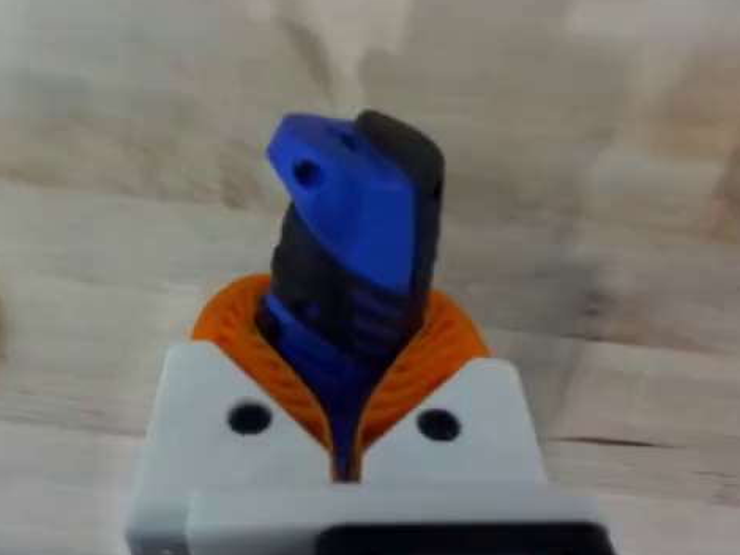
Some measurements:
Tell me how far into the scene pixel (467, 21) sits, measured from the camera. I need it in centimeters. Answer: Close to 23.6 centimeters.
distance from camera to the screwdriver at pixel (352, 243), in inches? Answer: Close to 6.1 inches.
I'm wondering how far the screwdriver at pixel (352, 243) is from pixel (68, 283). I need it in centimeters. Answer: The distance is about 19.0 centimeters.
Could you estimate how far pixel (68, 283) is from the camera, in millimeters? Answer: It's roughly 277 millimeters from the lens.
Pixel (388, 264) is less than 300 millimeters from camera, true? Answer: yep
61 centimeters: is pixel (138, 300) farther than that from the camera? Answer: nope
